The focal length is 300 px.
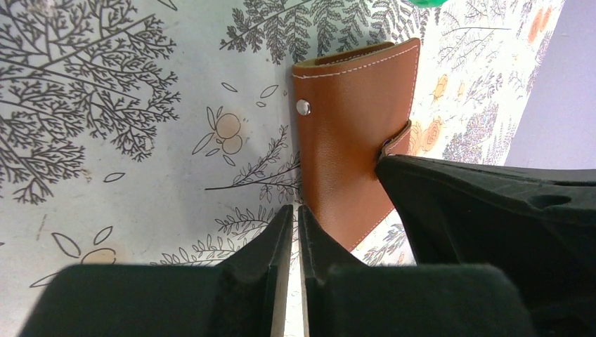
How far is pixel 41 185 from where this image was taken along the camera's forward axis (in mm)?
78

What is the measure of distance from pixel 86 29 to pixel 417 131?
0.677 feet

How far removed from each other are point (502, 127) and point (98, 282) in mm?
487

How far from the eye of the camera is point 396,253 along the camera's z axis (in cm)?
28.4

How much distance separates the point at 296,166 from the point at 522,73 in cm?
39.0

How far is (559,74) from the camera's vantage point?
18.30 inches

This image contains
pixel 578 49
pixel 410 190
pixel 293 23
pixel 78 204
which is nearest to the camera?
pixel 78 204

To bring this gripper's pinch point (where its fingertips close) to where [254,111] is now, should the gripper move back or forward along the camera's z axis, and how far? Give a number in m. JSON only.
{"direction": "back", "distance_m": 0.032}

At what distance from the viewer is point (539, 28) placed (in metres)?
0.363

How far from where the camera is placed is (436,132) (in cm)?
25.1

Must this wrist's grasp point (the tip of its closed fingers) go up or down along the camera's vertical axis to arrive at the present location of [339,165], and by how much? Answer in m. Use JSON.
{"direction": "up", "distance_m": 0.022}

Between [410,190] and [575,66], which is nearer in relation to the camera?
[410,190]

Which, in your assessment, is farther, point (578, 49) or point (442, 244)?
point (578, 49)

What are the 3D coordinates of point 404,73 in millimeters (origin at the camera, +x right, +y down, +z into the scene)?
(52, -49, 149)

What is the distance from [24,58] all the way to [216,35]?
4.9cm

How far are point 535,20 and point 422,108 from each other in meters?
0.252

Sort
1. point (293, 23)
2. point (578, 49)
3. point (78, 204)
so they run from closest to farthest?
1. point (78, 204)
2. point (293, 23)
3. point (578, 49)

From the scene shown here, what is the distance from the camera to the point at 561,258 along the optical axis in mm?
86

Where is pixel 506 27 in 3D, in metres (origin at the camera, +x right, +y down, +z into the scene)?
(0.195, -0.136, 0.282)

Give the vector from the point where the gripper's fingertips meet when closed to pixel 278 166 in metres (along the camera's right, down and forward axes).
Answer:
(-0.007, -0.021, -0.013)

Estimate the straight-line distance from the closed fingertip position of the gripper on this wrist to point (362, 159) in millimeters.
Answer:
42

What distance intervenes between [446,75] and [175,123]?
8.20 inches

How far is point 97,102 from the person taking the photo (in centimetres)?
8.1

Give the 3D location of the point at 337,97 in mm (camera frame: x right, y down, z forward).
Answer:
(16, -31, 125)

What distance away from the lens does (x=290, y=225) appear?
0.367 ft

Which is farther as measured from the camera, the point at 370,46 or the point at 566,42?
the point at 566,42

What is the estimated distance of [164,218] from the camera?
106mm
